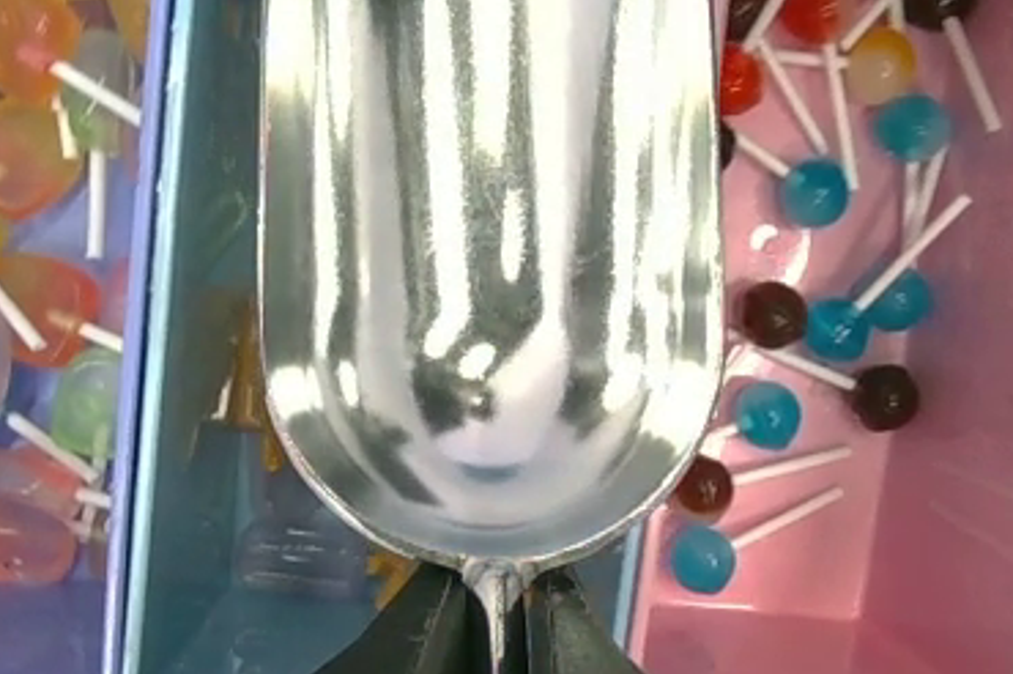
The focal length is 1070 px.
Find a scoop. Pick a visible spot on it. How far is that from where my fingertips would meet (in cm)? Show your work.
Where the fingertips would meet: pixel (503, 574), depth: about 14.8 cm
Scoop: pixel (494, 223), depth: about 12.6 cm
Ahead = object depth - fingertip depth = 12.6 - 14.8 = -2.2 cm
Right of the fingertips: about 0.0 cm
Down from the fingertips: about -4.5 cm
Total distance = sqrt(ahead^2 + right^2 + down^2) = sqrt((-2.2)^2 + 0.0^2 + (-4.5)^2) = 5.0 cm
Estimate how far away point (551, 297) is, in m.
0.127
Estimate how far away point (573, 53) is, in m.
0.128
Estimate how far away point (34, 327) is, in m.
0.202
